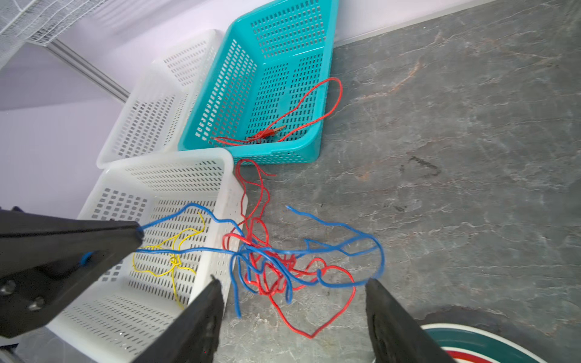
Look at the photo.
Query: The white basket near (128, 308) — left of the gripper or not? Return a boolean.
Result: True
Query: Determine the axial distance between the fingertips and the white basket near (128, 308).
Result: 155 millimetres.
